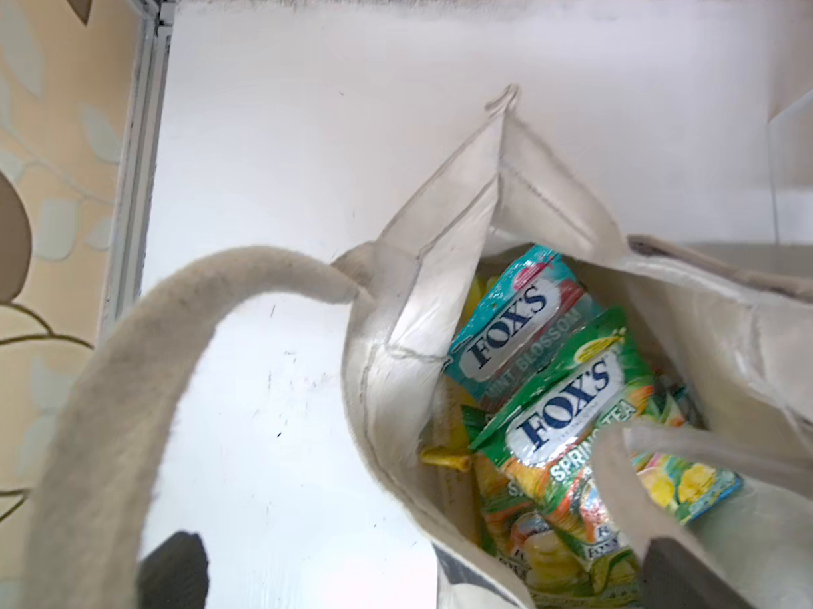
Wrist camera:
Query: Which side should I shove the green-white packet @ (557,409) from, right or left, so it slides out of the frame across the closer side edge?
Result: Left.
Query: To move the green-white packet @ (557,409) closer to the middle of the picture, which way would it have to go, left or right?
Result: Left.
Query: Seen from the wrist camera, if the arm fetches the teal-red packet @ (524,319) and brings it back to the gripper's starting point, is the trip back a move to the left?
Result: Yes.
